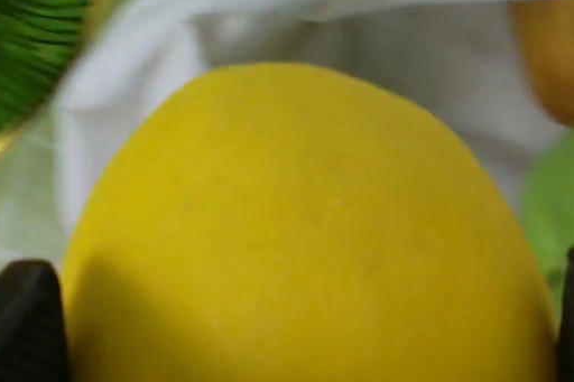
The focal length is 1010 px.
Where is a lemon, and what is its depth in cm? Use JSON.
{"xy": [312, 263], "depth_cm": 10.5}
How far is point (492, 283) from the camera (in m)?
0.110
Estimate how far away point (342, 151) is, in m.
0.114
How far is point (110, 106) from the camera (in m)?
0.238
